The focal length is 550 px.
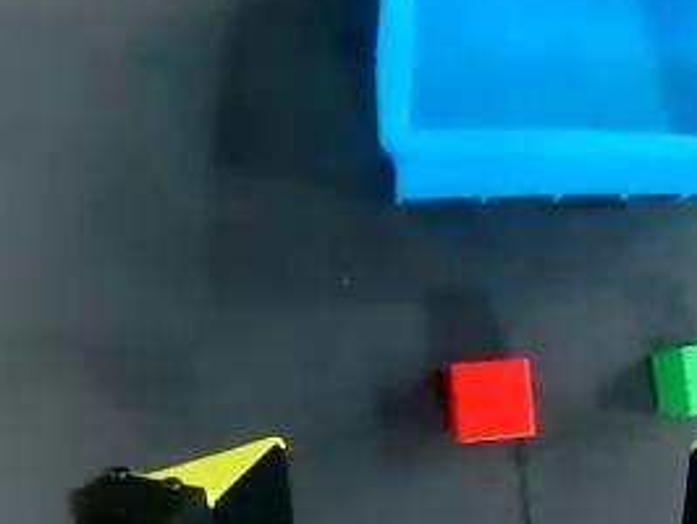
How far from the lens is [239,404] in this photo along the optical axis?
0.754 feet

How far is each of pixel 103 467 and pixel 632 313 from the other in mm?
253

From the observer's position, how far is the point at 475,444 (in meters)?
0.218

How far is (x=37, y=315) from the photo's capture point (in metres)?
0.241

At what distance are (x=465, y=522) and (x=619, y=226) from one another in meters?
0.153

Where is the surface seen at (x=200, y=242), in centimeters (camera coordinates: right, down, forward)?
(-6.9, -0.9, 24.9)

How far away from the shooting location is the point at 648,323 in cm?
22.3

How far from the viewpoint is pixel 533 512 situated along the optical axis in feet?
0.683

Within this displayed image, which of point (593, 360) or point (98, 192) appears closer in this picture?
point (593, 360)

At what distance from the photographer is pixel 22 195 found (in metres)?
0.258

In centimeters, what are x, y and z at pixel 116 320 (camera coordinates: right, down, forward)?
(-11.0, 2.7, 24.1)

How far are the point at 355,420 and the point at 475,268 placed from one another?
0.084m

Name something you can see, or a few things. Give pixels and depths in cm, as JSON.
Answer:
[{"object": "red cube", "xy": [488, 396], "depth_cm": 19.6}]

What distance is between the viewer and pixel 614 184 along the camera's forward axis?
0.218 meters

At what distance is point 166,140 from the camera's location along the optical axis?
264 mm

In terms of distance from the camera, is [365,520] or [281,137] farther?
[281,137]

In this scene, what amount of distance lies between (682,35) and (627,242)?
0.456ft
